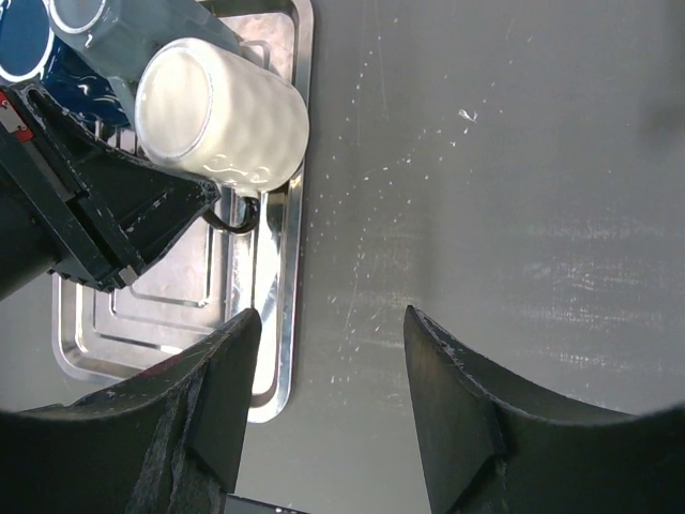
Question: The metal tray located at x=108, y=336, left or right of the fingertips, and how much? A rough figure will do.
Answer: I'd say 22 cm left.

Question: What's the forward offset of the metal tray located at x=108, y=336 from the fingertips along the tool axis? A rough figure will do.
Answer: 12 cm along the approach axis.

